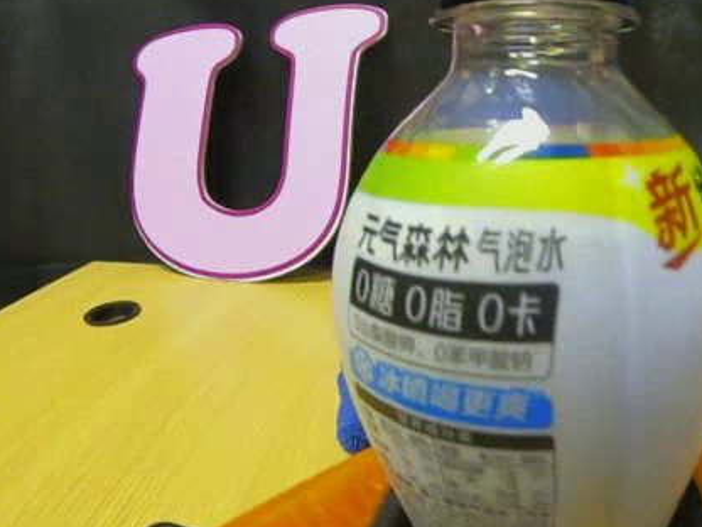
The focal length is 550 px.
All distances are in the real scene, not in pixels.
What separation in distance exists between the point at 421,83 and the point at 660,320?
1.478ft

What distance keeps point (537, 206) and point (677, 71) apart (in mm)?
448

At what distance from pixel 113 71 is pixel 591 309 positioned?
61.2 centimetres

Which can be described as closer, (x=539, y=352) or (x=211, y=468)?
(x=539, y=352)

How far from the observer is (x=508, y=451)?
2.60 inches

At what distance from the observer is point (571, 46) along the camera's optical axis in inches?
2.68

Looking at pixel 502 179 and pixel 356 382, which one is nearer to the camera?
pixel 502 179

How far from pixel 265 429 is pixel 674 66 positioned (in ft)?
1.474

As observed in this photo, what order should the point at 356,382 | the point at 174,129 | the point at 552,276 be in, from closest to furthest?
the point at 552,276 < the point at 356,382 < the point at 174,129

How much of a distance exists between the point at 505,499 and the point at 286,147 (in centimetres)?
48.7

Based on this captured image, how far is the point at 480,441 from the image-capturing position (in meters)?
0.067

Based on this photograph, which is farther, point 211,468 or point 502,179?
point 211,468

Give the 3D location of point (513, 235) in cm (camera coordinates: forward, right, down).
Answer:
(6.0, 1.9, -0.4)

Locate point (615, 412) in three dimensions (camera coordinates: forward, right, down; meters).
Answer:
(0.060, 0.032, 0.023)

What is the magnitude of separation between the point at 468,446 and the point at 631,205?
4.2 cm

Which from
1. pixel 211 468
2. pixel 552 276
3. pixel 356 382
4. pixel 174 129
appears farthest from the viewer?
pixel 174 129

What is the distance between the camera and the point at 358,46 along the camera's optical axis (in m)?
0.467

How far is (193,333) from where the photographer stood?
41.9 cm

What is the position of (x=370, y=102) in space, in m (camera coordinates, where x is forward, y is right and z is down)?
(0.487, 0.012, -0.168)

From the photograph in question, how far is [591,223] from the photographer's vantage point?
57 millimetres

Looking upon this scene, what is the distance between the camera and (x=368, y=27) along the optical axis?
1.503 ft

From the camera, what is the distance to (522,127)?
6.4 centimetres

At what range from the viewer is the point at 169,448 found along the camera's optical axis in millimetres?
266
